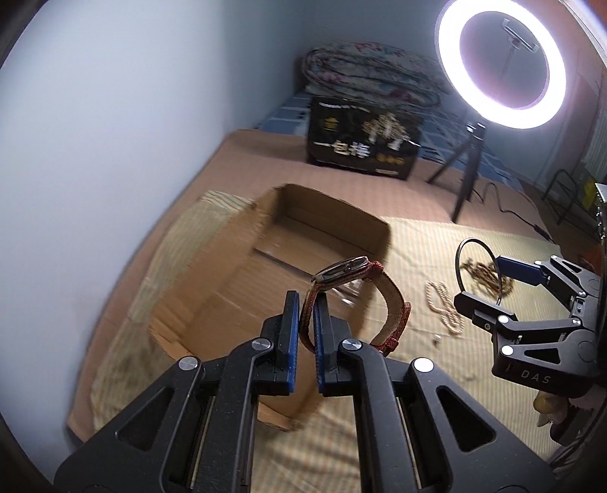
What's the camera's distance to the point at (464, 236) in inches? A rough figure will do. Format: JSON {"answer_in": 14}
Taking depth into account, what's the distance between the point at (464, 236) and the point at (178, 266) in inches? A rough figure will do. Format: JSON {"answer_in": 19}
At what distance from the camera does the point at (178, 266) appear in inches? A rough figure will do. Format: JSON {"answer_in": 11}
